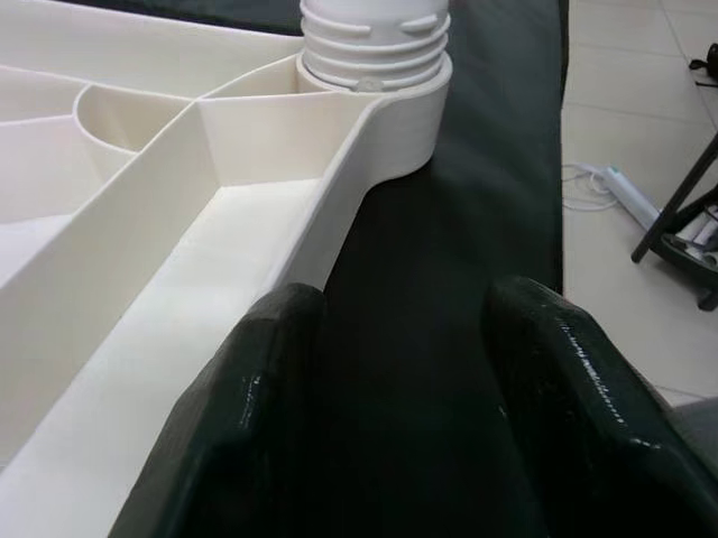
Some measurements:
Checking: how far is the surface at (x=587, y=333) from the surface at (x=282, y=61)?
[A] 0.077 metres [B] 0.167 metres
B
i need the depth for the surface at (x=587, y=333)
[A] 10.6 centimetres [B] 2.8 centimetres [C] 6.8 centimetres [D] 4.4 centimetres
C
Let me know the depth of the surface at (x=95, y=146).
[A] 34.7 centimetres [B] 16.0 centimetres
B
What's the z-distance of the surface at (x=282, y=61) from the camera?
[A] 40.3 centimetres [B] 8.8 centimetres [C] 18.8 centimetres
C
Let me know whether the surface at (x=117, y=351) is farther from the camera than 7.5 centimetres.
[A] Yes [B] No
A
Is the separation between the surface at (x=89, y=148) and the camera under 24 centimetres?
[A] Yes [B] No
A
